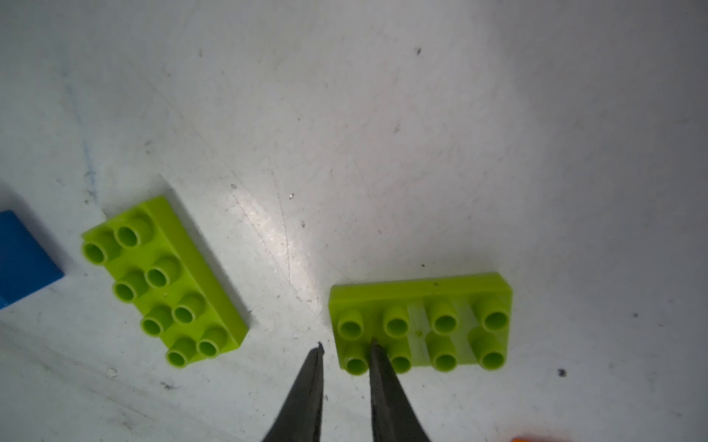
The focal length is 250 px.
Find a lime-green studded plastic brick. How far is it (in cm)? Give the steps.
Pixel: (141, 244)
Endpoints: (117, 215), (208, 357)
Size in the image = sqrt((208 - 117)**2 + (357 - 215)**2) = 169 px
Real size ~ 5.9 cm
Depth = focal length * real size / size in the image = 250 * 5.9 / 169 = 8.7 cm
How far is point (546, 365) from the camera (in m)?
0.105
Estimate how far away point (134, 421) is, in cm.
13.7
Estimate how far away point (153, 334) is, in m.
0.097
